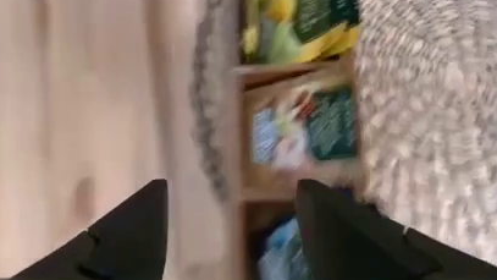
Query: Robot, how far are your fingertips from the yellow lemon-lime sachet near (307, 29)? I need it in cm.
Result: Distance is 16.1cm.
